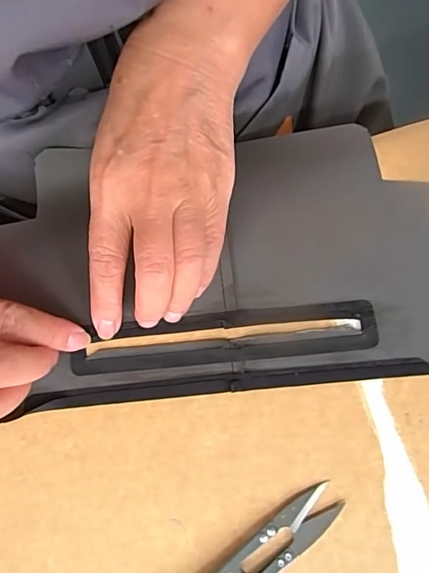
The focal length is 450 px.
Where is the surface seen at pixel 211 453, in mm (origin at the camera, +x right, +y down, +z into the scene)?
(-2, 93, 249)

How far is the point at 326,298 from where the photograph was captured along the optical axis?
27.1 centimetres

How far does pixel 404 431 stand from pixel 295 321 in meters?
0.084

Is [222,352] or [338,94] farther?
[338,94]

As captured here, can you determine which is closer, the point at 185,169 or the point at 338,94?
the point at 185,169

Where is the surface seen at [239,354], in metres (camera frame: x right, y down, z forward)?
(0.014, 0.039, 0.260)

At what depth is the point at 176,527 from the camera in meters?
0.239

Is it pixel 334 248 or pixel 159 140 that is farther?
pixel 334 248

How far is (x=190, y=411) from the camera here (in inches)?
10.04

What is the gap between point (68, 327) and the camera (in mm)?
248

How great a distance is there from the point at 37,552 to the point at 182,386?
11.5cm

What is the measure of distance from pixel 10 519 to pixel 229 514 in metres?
0.118

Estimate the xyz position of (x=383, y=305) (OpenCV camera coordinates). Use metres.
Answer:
(0.099, 0.011, 0.269)

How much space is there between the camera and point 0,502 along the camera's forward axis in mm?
241

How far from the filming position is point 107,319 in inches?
9.95

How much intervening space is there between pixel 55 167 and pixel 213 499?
0.722 feet

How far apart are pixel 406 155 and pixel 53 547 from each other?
1.013 ft

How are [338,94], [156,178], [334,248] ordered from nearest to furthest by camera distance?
[156,178] < [334,248] < [338,94]

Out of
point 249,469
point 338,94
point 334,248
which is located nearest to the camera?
point 249,469

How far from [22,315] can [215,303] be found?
0.351 feet

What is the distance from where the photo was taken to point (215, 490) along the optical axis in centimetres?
24.4

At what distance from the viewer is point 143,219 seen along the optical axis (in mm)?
222

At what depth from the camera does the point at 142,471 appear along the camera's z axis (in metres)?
0.246
